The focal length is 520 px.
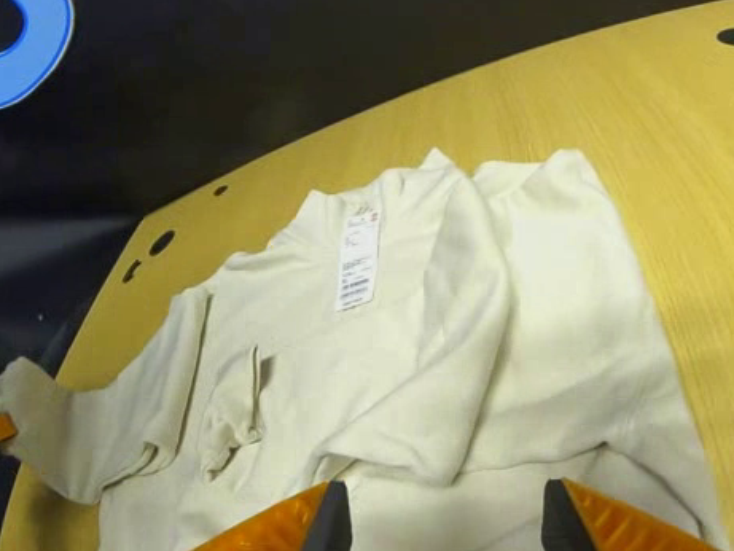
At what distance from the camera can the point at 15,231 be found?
0.807m

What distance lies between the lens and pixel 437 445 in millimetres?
245

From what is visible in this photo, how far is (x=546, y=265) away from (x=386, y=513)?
0.207 meters

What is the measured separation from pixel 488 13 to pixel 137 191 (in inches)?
25.09

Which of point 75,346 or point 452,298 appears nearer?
point 452,298

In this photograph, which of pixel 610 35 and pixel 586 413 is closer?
pixel 586 413

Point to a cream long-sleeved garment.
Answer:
(424, 352)

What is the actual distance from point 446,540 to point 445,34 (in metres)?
0.628

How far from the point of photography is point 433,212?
44.6cm

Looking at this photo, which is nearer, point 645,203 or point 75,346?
point 645,203

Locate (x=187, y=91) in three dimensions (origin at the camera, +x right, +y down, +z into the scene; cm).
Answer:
(-26.0, -28.9, 64.7)

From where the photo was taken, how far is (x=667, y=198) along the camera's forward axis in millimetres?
320

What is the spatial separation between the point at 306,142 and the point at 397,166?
251 mm

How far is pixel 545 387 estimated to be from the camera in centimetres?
26.7

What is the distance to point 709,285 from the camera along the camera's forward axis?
25.4cm

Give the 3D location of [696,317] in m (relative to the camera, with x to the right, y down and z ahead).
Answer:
(0.186, 0.028, 0.246)

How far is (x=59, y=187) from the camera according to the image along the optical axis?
0.774m

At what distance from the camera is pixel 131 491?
0.397m
